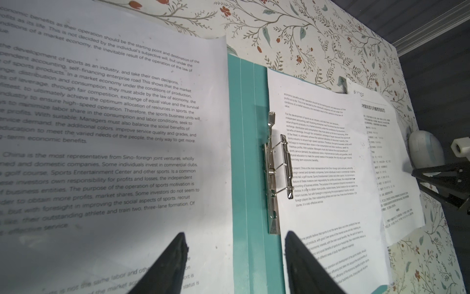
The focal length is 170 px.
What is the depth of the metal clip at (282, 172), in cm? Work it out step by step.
True size ≈ 3.0 cm
Edge pixels: (265, 173), (292, 172)
Size in the image = √((292 - 265)² + (173 - 172)²) = 27 px
Depth = focal length × true size / size in the image = 170 × 3.0 / 27 = 18.9 cm
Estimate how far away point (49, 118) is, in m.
0.118
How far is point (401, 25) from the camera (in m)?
0.523
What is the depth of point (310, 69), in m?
0.291
